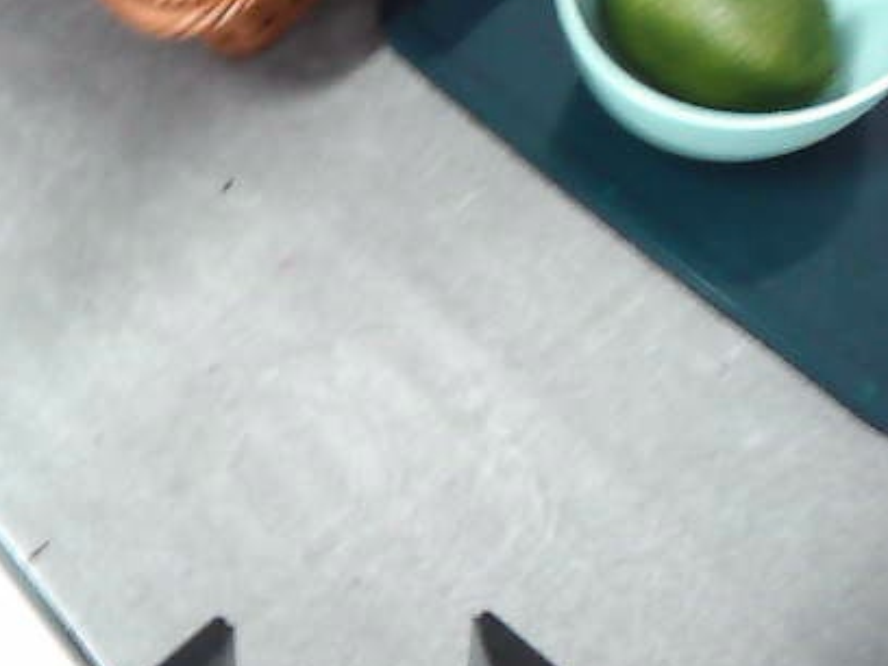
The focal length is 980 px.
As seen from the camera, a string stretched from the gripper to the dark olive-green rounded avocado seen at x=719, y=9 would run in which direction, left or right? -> right
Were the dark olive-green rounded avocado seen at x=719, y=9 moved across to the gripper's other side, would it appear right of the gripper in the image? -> no
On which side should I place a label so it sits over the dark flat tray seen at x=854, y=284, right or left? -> right
